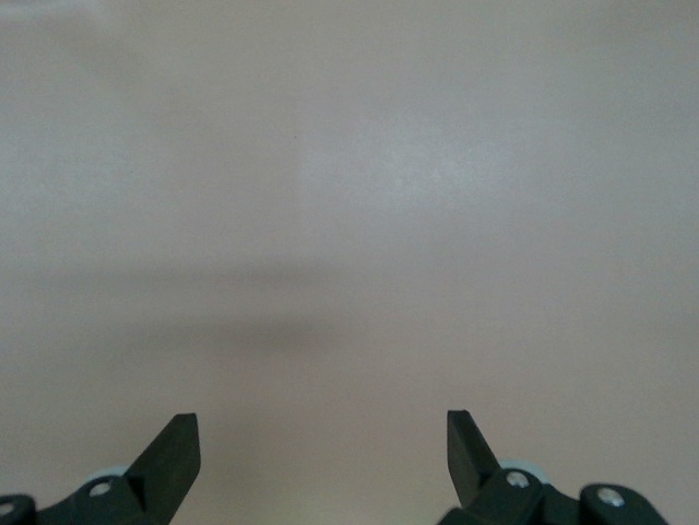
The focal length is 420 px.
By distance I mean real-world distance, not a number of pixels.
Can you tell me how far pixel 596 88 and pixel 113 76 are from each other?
69.7 cm

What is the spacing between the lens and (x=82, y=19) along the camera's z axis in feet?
1.961

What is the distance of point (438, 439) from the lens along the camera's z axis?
665 mm

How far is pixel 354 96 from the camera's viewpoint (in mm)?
606

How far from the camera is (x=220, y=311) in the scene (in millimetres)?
644

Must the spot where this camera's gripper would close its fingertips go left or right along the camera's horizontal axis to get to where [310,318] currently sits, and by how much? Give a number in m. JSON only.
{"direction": "left", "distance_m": 0.052}

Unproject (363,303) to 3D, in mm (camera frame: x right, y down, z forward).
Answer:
(17, 59, 641)

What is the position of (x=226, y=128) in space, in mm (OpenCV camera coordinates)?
(-183, -197, 613)

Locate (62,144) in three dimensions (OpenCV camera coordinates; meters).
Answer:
(-0.428, -0.176, 0.619)

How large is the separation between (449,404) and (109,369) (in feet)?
1.753

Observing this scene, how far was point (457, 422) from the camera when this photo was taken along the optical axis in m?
0.153

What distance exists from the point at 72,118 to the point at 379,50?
45.8cm

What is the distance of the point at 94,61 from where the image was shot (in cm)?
60.4

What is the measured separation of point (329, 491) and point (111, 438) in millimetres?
359

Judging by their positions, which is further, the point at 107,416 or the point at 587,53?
the point at 107,416

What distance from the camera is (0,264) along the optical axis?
0.640 m

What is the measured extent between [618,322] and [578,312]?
65 mm

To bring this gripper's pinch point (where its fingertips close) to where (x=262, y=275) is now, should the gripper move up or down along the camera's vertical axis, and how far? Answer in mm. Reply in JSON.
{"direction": "up", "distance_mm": 43}

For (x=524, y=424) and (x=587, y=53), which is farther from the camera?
(x=524, y=424)

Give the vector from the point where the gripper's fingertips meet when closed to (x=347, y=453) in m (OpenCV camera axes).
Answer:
(0.004, 0.241, 0.506)

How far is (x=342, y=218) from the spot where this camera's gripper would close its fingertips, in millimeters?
479

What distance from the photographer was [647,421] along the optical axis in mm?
657

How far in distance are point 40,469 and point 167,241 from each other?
0.434m

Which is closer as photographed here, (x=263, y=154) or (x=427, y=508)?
(x=263, y=154)

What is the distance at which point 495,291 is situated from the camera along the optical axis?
63.6 cm
